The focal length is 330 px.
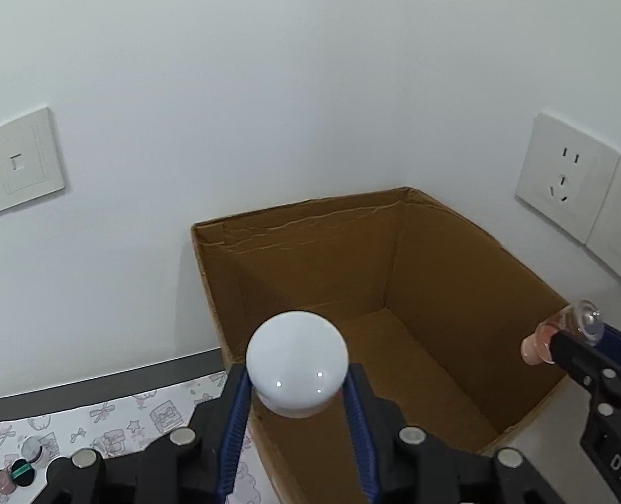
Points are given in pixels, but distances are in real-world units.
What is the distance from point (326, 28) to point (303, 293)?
1.064ft

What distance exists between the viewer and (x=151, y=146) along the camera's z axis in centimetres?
28.5

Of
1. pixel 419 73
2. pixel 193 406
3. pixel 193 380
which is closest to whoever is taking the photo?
pixel 419 73

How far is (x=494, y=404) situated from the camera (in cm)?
33.3

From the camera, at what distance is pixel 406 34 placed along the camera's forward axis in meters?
0.316

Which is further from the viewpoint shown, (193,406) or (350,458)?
(193,406)

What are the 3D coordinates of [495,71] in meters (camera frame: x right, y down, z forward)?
(0.180, -0.181, 0.254)

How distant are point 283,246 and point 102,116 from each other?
244 millimetres

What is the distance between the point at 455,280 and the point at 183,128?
0.342 meters

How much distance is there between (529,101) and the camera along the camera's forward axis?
23.2 cm

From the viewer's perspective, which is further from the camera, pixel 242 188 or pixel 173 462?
pixel 242 188

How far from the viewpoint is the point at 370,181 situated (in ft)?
1.360

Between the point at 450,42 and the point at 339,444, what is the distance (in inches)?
18.47

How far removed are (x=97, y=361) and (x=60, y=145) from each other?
308 millimetres

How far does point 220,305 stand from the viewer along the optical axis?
384mm

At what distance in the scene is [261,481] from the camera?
306 millimetres

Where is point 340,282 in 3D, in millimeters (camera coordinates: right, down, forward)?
(42, 41, 457)

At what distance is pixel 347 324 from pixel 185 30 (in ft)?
1.434

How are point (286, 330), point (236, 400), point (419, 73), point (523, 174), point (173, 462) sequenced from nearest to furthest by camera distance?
1. point (173, 462)
2. point (236, 400)
3. point (286, 330)
4. point (523, 174)
5. point (419, 73)

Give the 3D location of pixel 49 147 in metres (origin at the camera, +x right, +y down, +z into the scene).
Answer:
(-0.243, -0.107, 0.232)

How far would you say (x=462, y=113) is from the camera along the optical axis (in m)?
0.314

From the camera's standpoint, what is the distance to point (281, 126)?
33.1 centimetres

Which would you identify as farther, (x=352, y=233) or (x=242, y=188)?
(x=352, y=233)
